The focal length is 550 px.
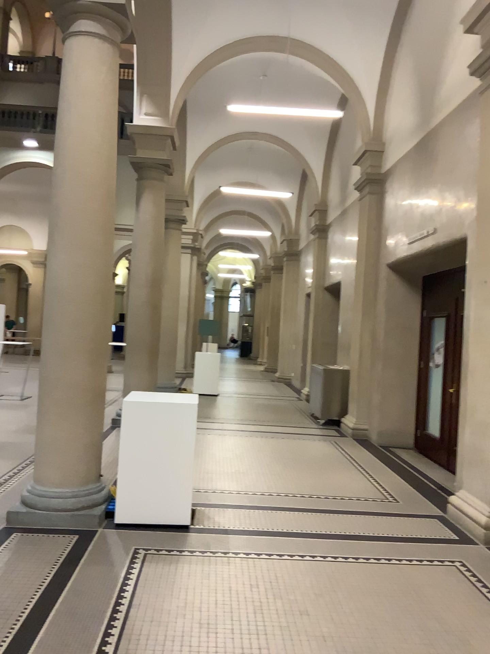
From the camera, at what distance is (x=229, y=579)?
3.48m

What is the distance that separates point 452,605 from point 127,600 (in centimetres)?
195

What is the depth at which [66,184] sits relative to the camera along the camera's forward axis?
441cm

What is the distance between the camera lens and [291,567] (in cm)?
372

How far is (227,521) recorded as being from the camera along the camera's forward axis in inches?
176

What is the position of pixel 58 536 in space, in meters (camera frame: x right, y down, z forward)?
(-1.37, 1.60, 4.03)

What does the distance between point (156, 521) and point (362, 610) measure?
5.86ft

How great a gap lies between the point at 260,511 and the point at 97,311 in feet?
7.29

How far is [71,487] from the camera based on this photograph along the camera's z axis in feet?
14.5

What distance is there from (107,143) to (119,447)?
2463 millimetres

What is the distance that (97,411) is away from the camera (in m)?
4.56

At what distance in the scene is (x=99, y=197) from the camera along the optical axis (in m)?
4.45

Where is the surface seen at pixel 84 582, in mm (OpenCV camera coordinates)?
(-977, 1604, 3332)

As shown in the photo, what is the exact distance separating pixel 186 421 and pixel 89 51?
3.07 meters

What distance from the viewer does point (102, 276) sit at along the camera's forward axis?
4.55m

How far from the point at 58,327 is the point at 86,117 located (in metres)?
1.70

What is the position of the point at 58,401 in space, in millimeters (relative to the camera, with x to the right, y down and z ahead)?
(-1464, 641, 4305)

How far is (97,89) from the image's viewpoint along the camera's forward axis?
4.40 m
